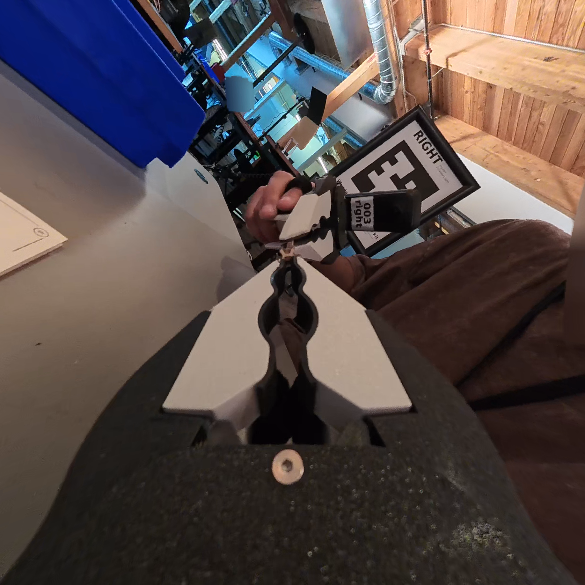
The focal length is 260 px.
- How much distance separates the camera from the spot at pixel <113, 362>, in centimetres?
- About 13.8 cm
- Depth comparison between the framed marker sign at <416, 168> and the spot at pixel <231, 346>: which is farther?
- The framed marker sign at <416, 168>
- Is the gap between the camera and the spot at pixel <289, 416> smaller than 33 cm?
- Yes
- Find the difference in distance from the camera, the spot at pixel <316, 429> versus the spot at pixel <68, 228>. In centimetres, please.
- About 5.1 cm
